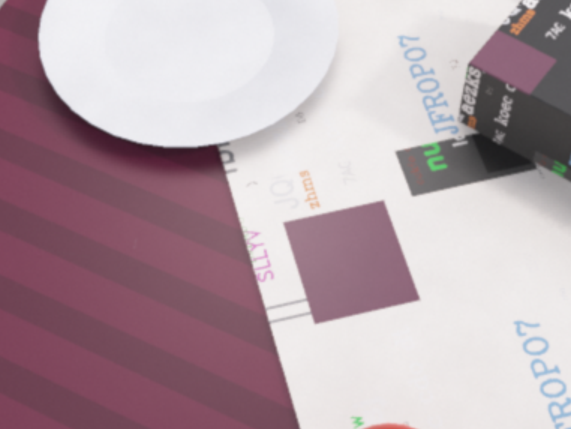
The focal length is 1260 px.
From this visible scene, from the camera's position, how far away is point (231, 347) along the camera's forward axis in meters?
0.79

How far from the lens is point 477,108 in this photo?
0.85m

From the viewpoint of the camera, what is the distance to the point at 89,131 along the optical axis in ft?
2.88

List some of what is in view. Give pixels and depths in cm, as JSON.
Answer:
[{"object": "plate", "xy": [188, 32], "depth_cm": 92.0}]

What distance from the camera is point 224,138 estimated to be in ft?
2.80

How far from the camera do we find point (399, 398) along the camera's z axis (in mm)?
764

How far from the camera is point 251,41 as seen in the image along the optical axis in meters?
0.92

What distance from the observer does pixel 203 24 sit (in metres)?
0.92

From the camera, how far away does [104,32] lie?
3.018 ft
